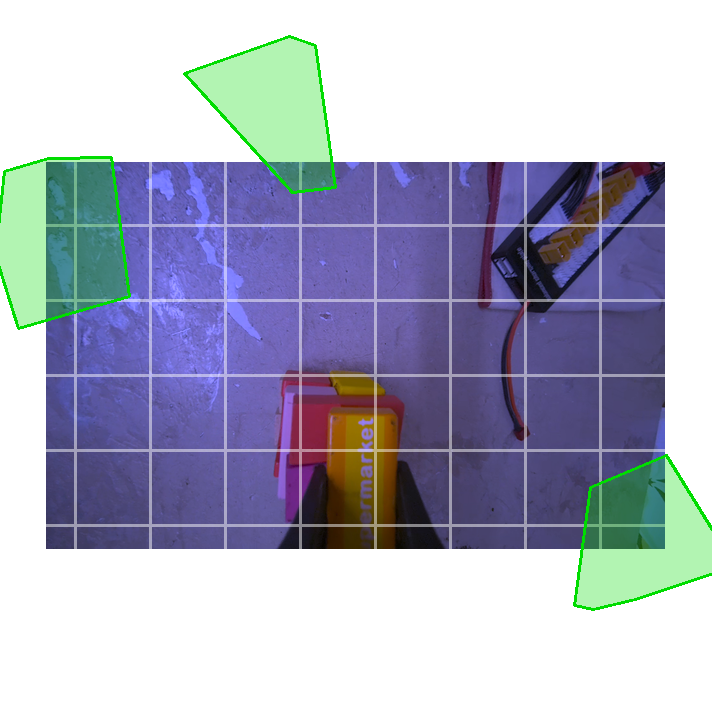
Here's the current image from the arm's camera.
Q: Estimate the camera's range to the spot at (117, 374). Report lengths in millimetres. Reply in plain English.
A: 149 millimeters, roughly.
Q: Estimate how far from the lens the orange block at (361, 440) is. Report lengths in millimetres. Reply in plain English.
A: About 78 millimeters from the camera.
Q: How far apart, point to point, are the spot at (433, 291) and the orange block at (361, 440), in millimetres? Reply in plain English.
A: Best guess: 156 millimeters.
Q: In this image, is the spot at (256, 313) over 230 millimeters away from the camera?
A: no
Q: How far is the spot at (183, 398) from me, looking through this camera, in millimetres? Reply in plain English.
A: That's 161 millimeters.
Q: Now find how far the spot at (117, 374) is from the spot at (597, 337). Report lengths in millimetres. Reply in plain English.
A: I'd say 453 millimeters.
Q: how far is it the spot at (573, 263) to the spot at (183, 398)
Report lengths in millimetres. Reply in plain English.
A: My estimate is 336 millimeters.
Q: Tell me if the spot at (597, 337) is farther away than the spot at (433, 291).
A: yes
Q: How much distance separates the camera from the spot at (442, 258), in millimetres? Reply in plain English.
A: About 191 millimeters from the camera.
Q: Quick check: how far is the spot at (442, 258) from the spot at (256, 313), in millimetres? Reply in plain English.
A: Around 160 millimeters, point to point.
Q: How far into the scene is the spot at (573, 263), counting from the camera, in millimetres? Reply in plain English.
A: Around 191 millimeters.
